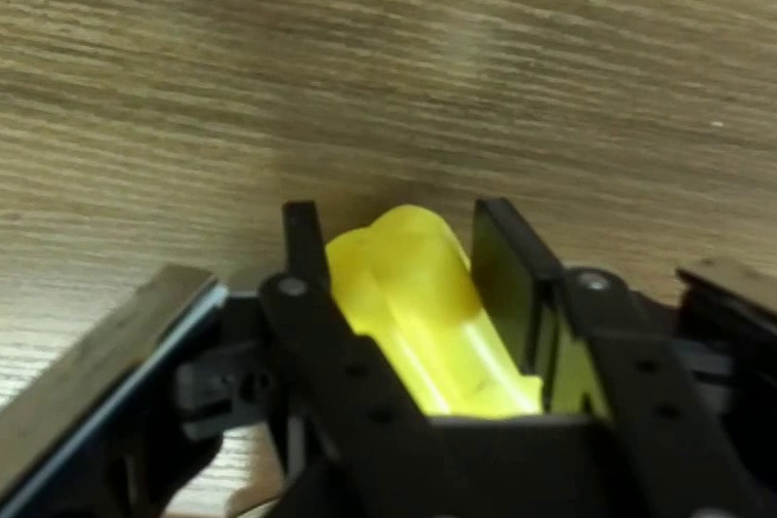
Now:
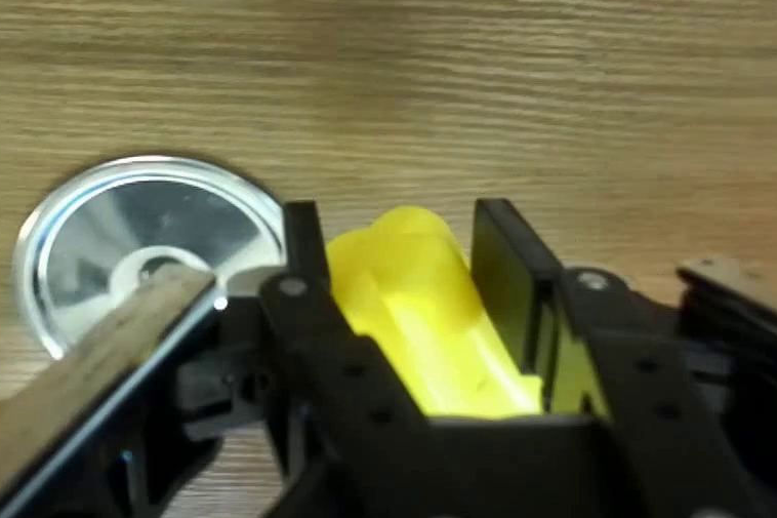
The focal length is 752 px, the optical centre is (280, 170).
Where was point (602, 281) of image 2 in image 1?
on the gripper
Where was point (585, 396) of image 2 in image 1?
on the gripper
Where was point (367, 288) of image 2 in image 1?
moved
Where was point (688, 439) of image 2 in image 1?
on the gripper
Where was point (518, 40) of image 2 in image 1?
[46, 8]
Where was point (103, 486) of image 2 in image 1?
on the gripper
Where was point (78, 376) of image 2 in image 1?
on the gripper
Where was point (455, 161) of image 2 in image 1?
out of view
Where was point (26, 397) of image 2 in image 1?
on the gripper
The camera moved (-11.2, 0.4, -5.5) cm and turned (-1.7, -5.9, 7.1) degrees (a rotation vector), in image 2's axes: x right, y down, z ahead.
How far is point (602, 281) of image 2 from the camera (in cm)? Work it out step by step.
Match in image 1: it moves with the camera, so can't triangulate
Depth ≈ 12.8 cm
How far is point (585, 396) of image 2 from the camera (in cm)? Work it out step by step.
Match in image 1: it moves with the camera, so can't triangulate
Depth ≈ 10.1 cm
